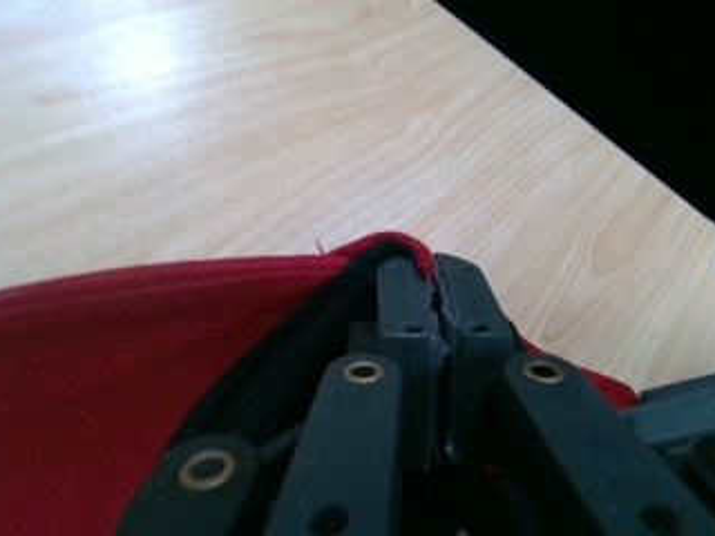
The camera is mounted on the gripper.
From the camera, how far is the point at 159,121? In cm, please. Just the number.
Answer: 22
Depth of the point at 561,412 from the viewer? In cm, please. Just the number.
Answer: 6
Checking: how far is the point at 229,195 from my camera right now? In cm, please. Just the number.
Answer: 21
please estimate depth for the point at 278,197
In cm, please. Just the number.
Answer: 22
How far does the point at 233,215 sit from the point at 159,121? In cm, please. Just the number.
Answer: 6
